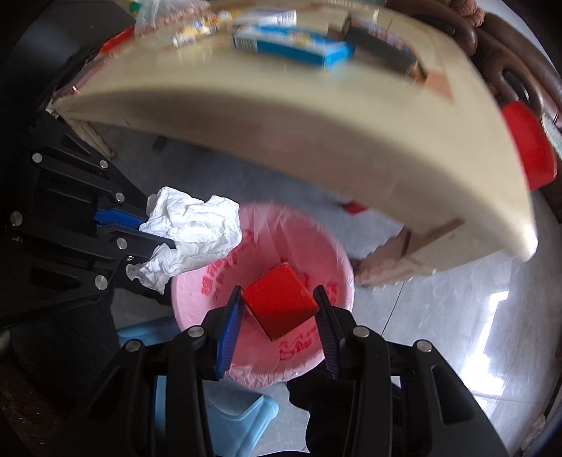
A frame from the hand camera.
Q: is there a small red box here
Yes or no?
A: Yes
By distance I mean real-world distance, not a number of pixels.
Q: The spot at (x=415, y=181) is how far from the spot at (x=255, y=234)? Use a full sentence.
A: The real-world distance between the spot at (x=255, y=234) and the spot at (x=415, y=181) is approximately 287 millimeters.
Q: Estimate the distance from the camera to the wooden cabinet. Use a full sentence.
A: I can't find the wooden cabinet in this picture.
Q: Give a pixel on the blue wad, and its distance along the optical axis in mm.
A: No blue wad in view, so I can't say.
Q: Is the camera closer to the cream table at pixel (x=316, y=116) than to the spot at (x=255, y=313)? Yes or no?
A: No
